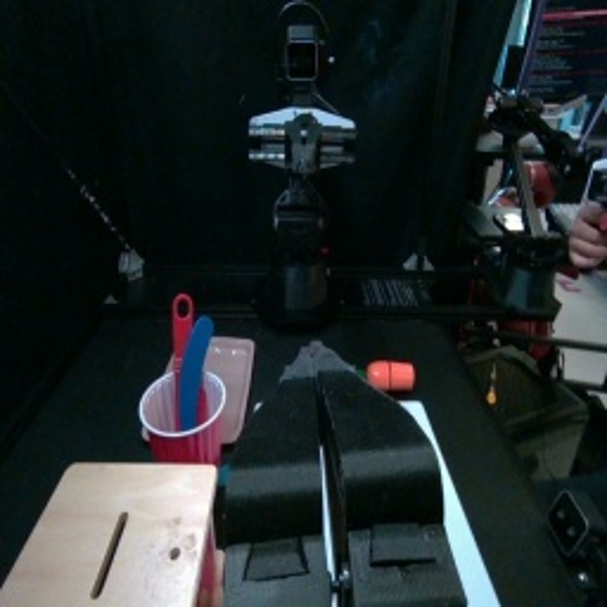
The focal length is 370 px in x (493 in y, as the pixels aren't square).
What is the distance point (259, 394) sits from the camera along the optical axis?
526 millimetres

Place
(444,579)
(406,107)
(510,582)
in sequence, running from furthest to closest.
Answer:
(406,107) > (510,582) > (444,579)

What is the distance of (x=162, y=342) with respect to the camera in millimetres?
622

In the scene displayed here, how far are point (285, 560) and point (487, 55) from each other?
765 millimetres

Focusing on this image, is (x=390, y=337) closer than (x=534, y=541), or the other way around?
(x=534, y=541)

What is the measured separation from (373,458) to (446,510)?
0.016m

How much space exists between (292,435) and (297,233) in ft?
1.659

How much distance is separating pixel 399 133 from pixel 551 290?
345 mm

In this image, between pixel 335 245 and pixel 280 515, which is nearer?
pixel 280 515

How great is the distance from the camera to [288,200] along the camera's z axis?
574 mm

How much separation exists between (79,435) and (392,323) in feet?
1.604

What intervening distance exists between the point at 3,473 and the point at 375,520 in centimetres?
53.8

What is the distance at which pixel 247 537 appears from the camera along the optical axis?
70 millimetres

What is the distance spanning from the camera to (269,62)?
71.4 cm

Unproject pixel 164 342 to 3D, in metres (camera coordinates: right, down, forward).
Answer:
(-0.233, 0.048, 0.622)

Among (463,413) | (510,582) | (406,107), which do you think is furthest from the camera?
(406,107)

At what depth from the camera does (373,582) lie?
0.224 ft

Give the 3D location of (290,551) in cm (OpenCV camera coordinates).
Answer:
(-0.2, 3.5, 7.0)

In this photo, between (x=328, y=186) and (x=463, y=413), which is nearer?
(x=463, y=413)

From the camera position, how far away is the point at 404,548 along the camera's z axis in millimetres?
69

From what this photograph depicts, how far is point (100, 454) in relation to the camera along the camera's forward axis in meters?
0.456

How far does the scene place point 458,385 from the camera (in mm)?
531

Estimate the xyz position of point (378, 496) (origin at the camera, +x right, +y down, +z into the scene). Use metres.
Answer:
(0.014, 0.028, 0.071)
